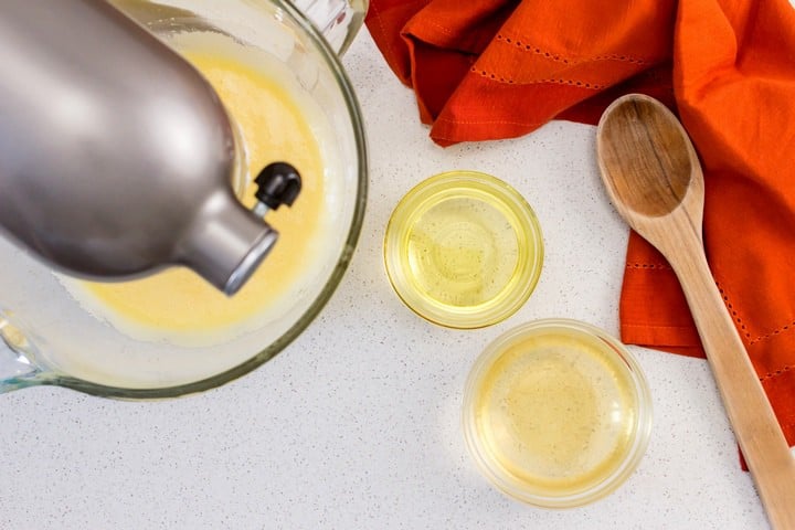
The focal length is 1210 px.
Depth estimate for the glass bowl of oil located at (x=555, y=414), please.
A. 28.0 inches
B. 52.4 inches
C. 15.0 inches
A
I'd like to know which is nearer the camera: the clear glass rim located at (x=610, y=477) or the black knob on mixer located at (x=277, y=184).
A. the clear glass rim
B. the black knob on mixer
B
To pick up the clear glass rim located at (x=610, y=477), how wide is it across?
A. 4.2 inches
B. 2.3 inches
A
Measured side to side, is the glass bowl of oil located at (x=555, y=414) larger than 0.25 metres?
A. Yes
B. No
B
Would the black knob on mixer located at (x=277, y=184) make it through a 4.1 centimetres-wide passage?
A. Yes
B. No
A
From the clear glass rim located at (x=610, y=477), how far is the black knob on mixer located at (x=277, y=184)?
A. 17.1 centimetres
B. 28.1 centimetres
B
